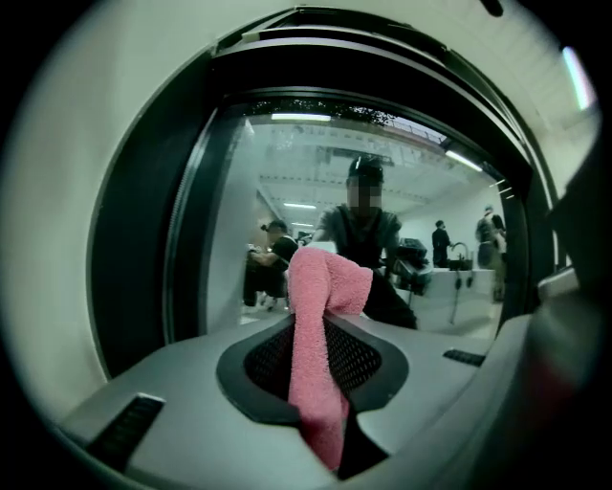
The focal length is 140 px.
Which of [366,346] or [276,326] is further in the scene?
[276,326]

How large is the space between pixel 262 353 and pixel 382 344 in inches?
2.41

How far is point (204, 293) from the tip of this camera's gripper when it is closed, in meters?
0.247

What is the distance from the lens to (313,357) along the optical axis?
90 mm

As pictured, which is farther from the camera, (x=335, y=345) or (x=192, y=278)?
(x=192, y=278)

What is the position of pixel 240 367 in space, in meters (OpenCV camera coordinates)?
(-0.027, 0.050, 0.045)

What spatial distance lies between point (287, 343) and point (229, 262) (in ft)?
1.051

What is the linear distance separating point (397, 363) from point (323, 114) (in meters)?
0.367

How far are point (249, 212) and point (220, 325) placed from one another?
0.346m

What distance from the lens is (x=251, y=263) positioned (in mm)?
1253

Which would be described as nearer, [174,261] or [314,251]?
[314,251]

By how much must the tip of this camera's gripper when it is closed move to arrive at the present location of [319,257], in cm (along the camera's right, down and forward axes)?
(0.2, -4.2, 0.2)

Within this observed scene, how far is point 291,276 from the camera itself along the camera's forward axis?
109 millimetres

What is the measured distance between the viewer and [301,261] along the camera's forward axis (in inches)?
4.35

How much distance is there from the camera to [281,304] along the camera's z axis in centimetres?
143.7

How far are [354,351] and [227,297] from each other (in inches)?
14.59

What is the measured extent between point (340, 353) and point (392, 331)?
0.036 m

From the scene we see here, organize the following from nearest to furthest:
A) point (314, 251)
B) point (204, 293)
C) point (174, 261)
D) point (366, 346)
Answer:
point (366, 346) < point (314, 251) < point (174, 261) < point (204, 293)

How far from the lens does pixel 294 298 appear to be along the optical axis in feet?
0.335

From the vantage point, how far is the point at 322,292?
0.103 m

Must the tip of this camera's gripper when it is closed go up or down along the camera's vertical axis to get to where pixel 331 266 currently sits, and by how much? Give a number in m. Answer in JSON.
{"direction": "up", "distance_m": 0.035}

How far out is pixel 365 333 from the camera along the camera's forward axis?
68 millimetres

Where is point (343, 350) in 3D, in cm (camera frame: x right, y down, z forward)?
(2.3, 6.6, 7.6)

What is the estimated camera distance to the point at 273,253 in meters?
1.295

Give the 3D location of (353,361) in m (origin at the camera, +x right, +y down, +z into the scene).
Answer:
(0.027, 0.068, 0.068)

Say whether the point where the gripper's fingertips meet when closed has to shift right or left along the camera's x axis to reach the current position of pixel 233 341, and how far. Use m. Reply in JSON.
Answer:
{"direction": "left", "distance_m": 0.046}

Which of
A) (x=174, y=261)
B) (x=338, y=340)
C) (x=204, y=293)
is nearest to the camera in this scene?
(x=338, y=340)
